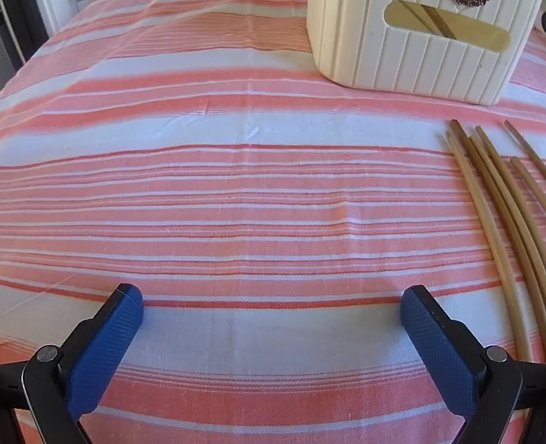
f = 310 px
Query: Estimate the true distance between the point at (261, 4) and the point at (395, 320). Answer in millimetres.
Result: Approx. 316mm
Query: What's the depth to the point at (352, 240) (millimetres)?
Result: Approx. 124mm
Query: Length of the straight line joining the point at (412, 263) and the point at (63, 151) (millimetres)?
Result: Approx. 200mm
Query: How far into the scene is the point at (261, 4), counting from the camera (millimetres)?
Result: Approx. 265mm
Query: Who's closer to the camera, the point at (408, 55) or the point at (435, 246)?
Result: The point at (435, 246)
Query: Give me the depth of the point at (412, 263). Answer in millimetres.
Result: Approx. 119mm
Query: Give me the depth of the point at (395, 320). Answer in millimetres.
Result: Approx. 106mm
